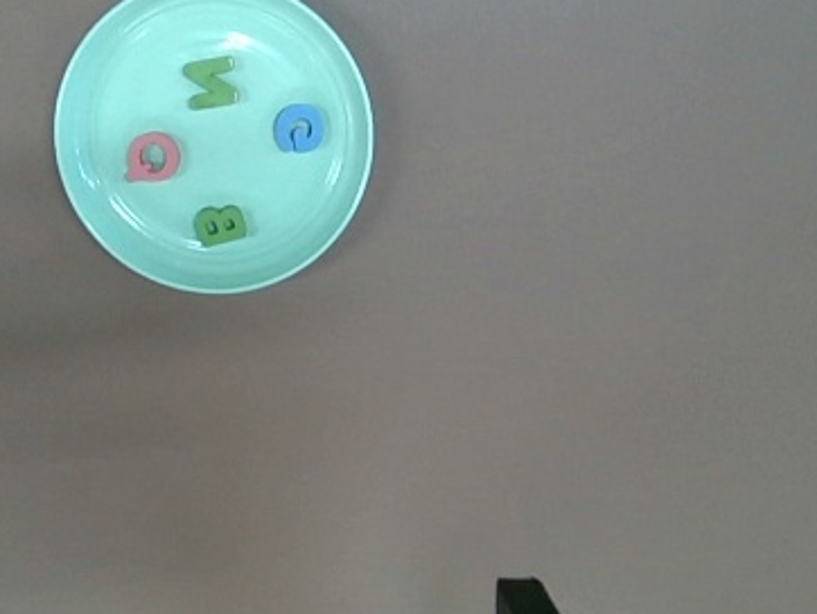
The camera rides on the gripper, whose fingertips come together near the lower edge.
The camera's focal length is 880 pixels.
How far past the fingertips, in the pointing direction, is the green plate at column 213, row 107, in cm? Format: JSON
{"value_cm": 40.9}
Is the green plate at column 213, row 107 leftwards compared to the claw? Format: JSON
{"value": true}
